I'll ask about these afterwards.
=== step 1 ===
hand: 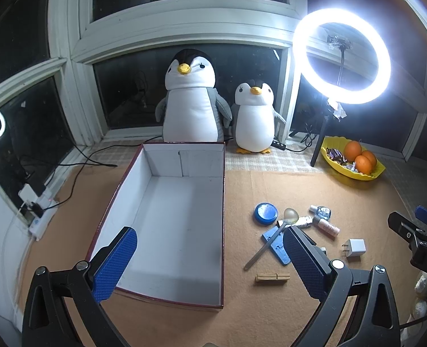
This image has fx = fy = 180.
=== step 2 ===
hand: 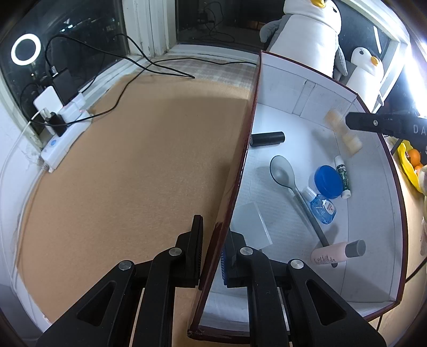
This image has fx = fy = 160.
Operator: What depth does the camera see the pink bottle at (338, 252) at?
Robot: Around 10.7cm.
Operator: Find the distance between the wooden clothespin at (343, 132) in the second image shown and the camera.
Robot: Around 21.8cm.
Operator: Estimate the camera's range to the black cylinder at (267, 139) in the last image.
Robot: Around 21.0cm.
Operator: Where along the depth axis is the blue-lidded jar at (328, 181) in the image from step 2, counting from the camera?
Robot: Around 18.2cm.
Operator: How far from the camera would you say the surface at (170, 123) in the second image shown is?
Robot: Around 23.5cm.
